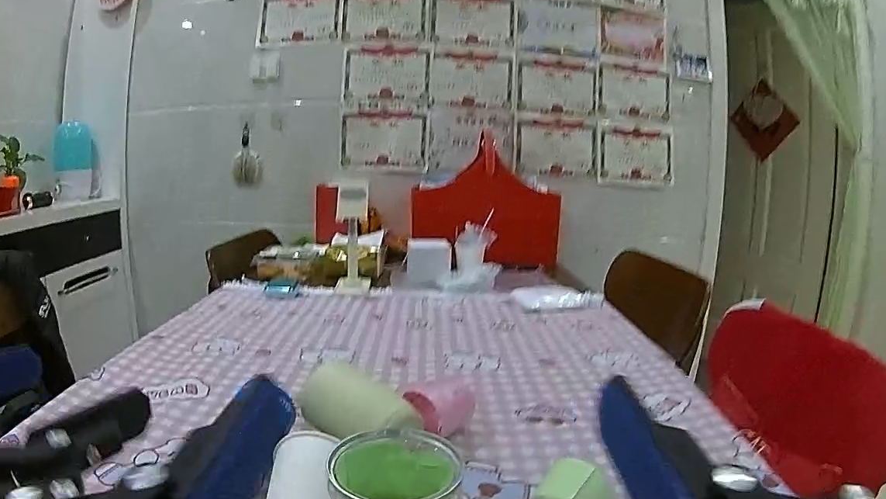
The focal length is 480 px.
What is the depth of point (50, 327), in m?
0.919
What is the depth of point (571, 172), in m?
1.499
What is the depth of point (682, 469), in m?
0.079
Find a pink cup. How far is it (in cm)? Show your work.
Pixel: (442, 400)
Edges: (428, 380), (462, 428)
Apparent span = √((462 − 428)² + (428 − 380)²) = 59 px
Actual span ≈ 6.1 cm
Depth = focal length × actual span ÷ apparent span = 480 × 6.1 ÷ 59 = 49.6 cm
